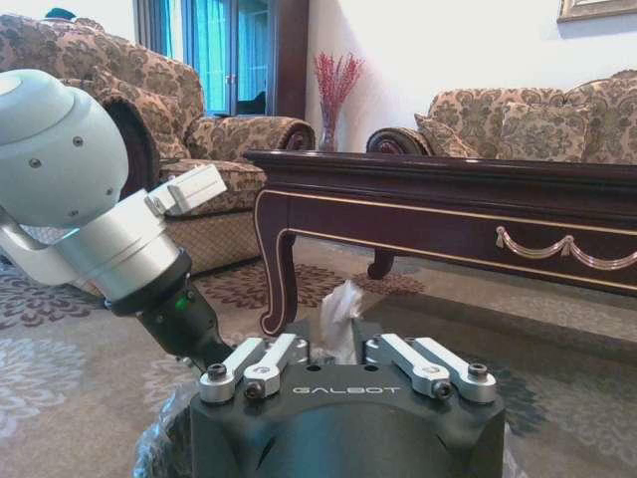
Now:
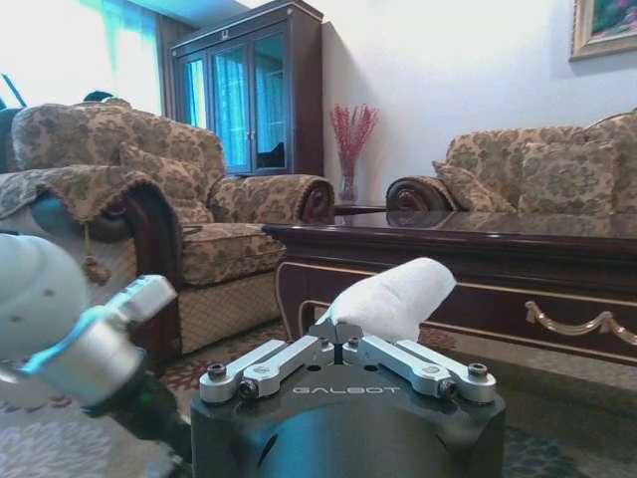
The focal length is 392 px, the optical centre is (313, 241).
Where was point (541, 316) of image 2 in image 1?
[510, 241]
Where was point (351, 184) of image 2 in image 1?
[332, 137]
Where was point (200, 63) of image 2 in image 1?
out of view
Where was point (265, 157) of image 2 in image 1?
[245, 105]
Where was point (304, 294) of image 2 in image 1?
[283, 222]
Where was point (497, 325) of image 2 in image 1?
[467, 250]
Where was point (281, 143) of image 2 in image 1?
[262, 92]
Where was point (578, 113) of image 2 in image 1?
[560, 76]
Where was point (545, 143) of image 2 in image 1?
[526, 104]
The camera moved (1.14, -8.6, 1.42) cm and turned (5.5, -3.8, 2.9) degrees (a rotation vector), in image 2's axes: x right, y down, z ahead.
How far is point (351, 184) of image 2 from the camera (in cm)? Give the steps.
In image 1: (332, 137)
Lens distortion: small
Without the rotation = (332, 137) rotated by (-5.5, 3.8, -2.9) degrees = (353, 175)
Parallax in y = 175 - 184 = -9 px, too small to triangulate
Estimated depth ≈ 312.0 cm
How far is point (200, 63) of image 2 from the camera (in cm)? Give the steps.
In image 1: out of view, so can't triangulate
Estimated depth ≈ 366.4 cm
